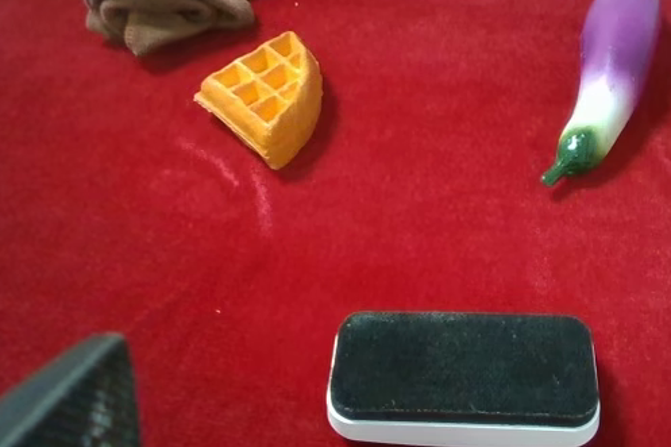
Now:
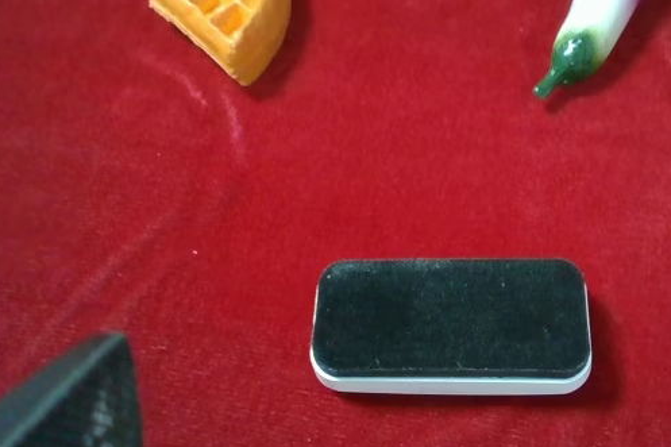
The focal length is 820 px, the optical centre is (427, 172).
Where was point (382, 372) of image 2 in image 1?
[397, 414]
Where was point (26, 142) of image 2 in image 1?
[66, 212]
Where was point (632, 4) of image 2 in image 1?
[629, 110]
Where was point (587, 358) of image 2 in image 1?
[596, 408]
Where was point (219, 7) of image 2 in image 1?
[259, 99]
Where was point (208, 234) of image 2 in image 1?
[232, 296]
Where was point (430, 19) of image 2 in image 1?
[446, 121]
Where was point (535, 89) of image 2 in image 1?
[542, 178]
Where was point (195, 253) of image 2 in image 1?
[218, 312]
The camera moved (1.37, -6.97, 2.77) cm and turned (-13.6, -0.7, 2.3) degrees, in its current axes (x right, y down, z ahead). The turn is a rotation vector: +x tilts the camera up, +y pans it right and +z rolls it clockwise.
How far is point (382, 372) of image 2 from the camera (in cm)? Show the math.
In image 1: (397, 414)
Lens distortion: small
Without the rotation = (397, 414) rotated by (13.6, 0.7, -2.3) degrees = (414, 213)
Disparity in y = 213 - 372 = -159 px
Pixels from centre = 213 - 172 = 41 px
Depth = (focal length * move down - pixels from centre * move ahead) / disparity = (820 * (-6.97) - 41 * 2.77) / (-159) = (-5715.4 - 113.57) / (-159) = -5828.97 / (-159) = 36.7 cm
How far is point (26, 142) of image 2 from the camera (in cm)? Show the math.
In image 1: (66, 212)
Lens distortion: small
Without the rotation = (66, 212) rotated by (13.6, 0.7, -2.3) degrees = (71, 30)
Disparity in y = 30 - 142 = -112 px
Pixels from centre = 30 - 172 = -142 px
Depth = (focal length * move down - pixels from centre * move ahead) / disparity = (820 * (-6.97) - (-142) * 2.77) / (-112) = (-5715.4 - (-393.34)) / (-112) = -5322.06 / (-112) = 47.5 cm
